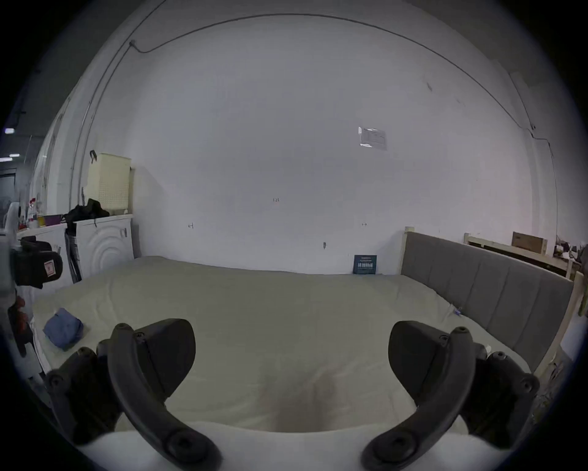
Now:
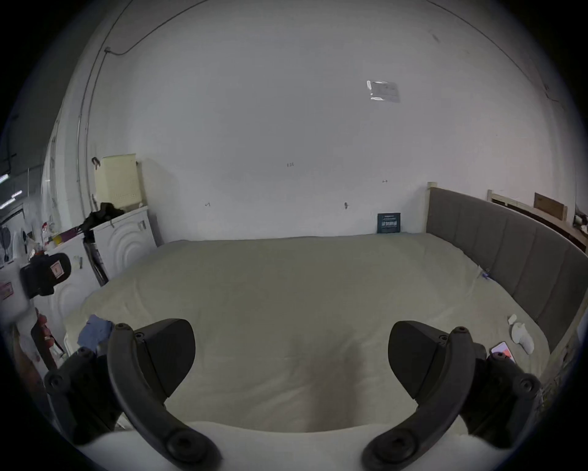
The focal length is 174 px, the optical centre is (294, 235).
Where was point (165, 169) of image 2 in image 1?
[156, 181]
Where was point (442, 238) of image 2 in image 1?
[416, 279]
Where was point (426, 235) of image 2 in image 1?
[401, 277]
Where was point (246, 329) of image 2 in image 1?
[216, 352]
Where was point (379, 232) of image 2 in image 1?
[355, 272]
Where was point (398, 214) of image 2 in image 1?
[374, 257]
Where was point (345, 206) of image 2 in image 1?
[323, 245]
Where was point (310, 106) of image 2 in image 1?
[303, 146]
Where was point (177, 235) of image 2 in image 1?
[156, 251]
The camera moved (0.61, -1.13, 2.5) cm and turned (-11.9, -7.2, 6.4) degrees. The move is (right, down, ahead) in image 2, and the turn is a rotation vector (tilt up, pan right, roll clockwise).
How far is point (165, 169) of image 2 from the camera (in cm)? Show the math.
In image 1: (156, 181)
Lens distortion: too large to triangulate
Estimated depth ≈ 111.7 cm
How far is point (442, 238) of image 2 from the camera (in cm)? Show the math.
In image 1: (416, 279)
Lens distortion: too large to triangulate
Estimated depth ≈ 78.0 cm
